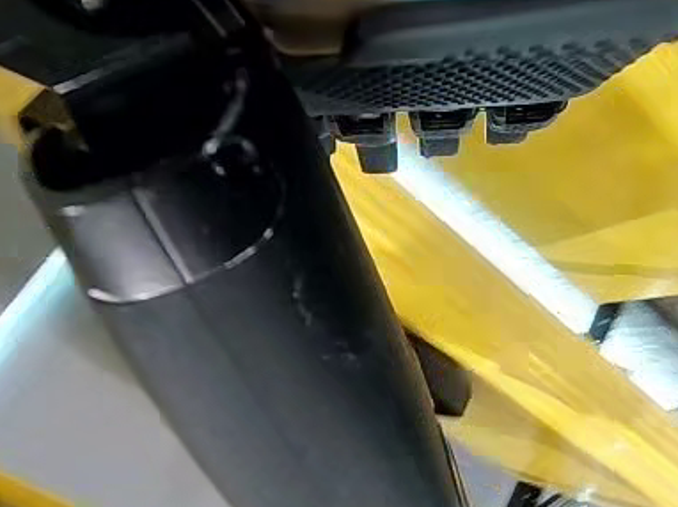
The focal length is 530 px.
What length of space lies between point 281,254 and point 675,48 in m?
0.613

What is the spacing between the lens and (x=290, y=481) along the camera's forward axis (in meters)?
0.071

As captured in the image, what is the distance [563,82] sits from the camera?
71 mm

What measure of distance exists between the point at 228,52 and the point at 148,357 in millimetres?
34

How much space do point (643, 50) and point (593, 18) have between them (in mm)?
13

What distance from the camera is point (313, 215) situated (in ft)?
0.200

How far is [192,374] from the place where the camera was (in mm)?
62

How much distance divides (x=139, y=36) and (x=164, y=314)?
0.027m

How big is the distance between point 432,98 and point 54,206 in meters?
0.051

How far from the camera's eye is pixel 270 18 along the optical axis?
0.056 meters

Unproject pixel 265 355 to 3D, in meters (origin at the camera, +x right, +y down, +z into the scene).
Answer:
(-0.008, 0.012, 0.061)

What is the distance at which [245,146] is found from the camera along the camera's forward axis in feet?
0.181

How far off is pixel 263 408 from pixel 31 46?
0.143ft

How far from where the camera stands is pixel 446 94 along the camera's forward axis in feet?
0.257

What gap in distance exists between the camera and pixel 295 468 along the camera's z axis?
0.230 ft

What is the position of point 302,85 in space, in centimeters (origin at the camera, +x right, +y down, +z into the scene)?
(-0.4, -2.2, 7.2)

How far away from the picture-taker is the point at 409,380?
7.6 centimetres

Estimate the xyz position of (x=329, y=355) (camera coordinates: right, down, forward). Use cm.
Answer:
(-0.1, 1.2, 6.4)
